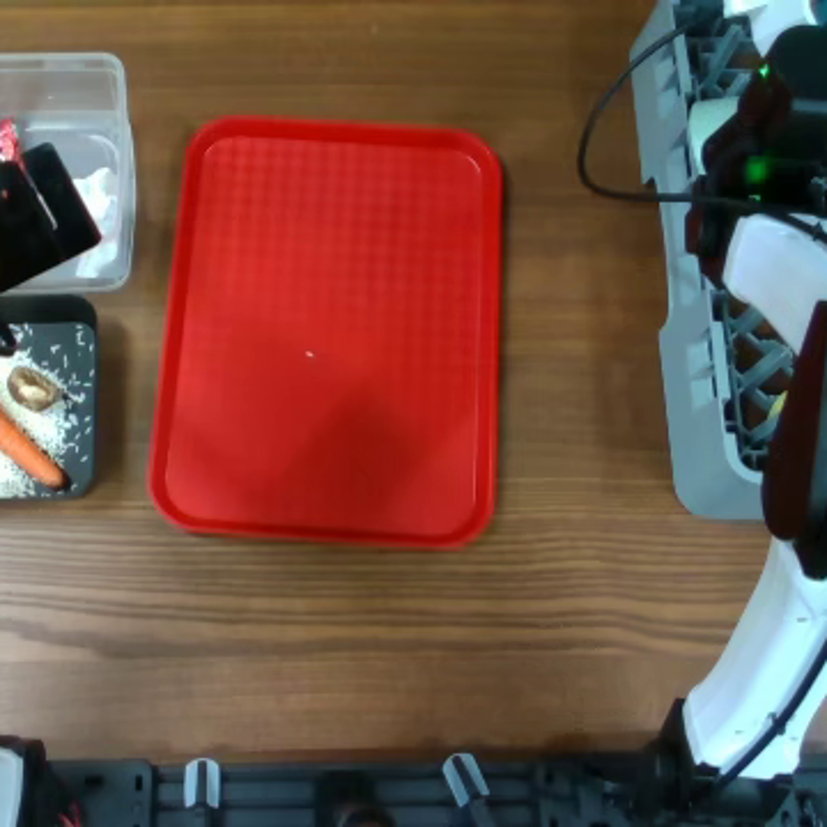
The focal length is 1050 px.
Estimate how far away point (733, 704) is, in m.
0.641
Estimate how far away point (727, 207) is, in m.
0.720
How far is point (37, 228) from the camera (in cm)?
62.0
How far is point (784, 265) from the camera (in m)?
0.639
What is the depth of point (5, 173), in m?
0.611
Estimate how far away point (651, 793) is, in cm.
71.3
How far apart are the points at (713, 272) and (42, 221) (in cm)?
45.6
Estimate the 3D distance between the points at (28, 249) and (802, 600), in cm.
48.0
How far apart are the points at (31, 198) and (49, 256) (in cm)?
3.5
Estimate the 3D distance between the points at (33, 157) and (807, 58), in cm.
49.6
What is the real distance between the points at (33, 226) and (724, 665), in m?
0.504
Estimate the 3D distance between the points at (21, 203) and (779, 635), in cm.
50.0
